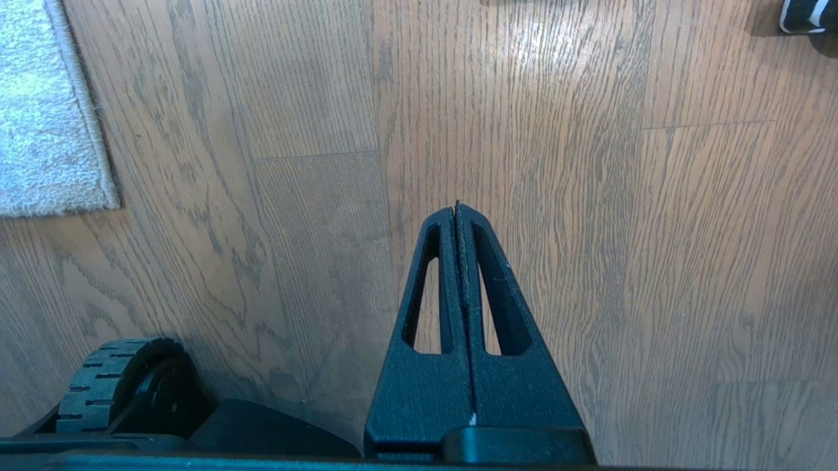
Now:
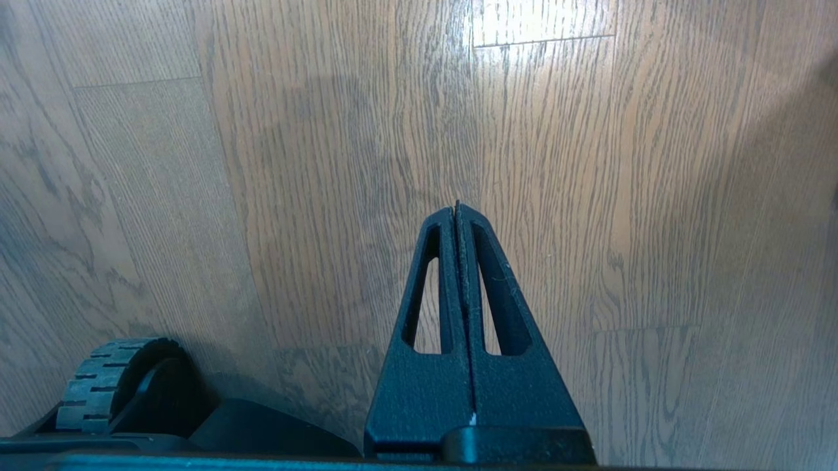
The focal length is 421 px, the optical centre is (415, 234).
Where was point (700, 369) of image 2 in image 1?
[816, 420]
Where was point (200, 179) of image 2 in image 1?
[364, 242]
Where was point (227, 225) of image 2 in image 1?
[384, 283]
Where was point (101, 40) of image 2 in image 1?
[289, 114]
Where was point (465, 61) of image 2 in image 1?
[633, 141]
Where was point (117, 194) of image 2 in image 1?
[281, 254]
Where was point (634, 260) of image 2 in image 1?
[764, 319]
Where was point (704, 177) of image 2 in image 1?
out of view
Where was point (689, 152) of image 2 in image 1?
[832, 223]
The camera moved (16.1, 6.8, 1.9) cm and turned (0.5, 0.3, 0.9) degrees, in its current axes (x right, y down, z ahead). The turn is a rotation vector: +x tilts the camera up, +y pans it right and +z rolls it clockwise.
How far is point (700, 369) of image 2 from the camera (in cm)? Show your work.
Same point in image 1: (816, 420)
Lens distortion: too large to triangulate
Estimated depth ≈ 49.1 cm
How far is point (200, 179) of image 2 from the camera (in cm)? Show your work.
Same point in image 1: (364, 242)
Lens distortion: small
Without the rotation = (364, 242) rotated by (-0.5, -0.3, -0.9) degrees = (362, 247)
Shift in x = 362 - 200 = 162 px
Pixels from centre = 362 - 415 = -53 px
Depth = (focal length * move right - pixels from centre * move ahead) / shift = (421 * 16.1 - (-53) * 1.9) / 162 = (6778.1 - (-100.7)) / 162 = 6878.8 / 162 = 42.5 cm
